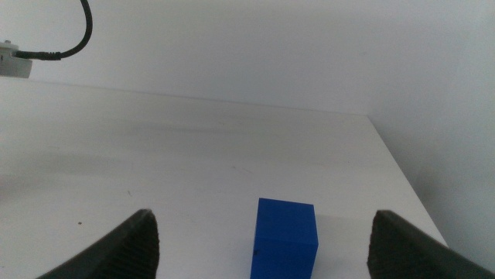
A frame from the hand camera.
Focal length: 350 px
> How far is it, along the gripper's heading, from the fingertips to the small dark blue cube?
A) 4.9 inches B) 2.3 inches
A) 4.9 inches
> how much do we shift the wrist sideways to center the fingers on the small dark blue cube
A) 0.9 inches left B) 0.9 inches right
B) 0.9 inches right
